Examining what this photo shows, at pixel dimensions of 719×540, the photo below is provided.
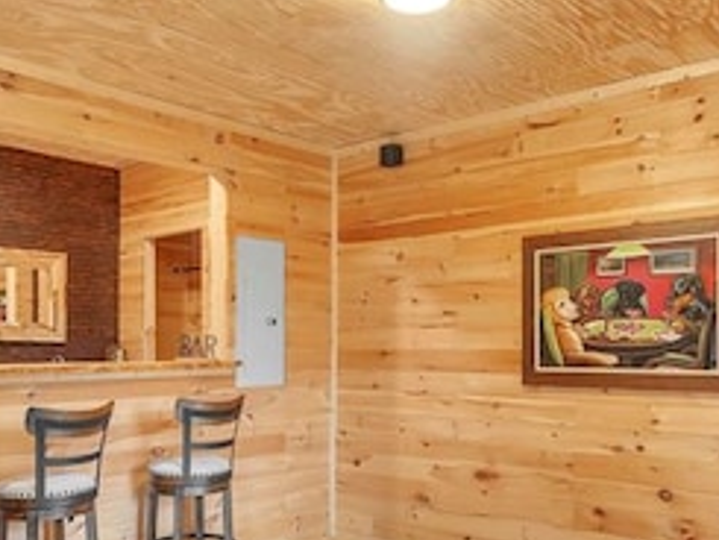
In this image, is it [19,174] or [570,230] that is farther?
[19,174]

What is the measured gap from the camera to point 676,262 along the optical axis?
3.77 m

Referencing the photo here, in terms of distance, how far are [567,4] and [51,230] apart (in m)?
4.72

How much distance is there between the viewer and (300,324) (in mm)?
5170

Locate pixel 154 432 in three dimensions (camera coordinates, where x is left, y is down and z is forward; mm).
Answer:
(1140, 925, 4293)

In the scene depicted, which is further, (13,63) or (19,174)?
(19,174)

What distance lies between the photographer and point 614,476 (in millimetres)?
3911

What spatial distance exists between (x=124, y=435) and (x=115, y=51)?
6.40ft

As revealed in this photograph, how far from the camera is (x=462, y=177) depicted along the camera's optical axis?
187 inches

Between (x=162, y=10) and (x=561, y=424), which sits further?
(x=561, y=424)

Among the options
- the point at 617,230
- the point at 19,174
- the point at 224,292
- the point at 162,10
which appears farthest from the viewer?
the point at 19,174

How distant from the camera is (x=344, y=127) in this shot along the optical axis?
4.95 m

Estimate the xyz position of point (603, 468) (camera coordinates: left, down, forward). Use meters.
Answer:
(-1.28, 1.05, 3.96)

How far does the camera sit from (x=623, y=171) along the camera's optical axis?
403cm

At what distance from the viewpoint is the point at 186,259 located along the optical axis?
6810 mm

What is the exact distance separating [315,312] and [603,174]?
6.89 feet

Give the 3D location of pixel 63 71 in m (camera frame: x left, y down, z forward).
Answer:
(1.46, -0.96, 3.99)

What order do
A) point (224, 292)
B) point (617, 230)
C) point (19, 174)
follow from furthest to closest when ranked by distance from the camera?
point (19, 174)
point (224, 292)
point (617, 230)

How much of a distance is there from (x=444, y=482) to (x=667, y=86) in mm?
2519

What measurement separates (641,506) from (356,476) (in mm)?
1953

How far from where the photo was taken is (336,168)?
547cm

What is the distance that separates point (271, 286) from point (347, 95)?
4.39 feet

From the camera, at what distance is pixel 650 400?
151 inches
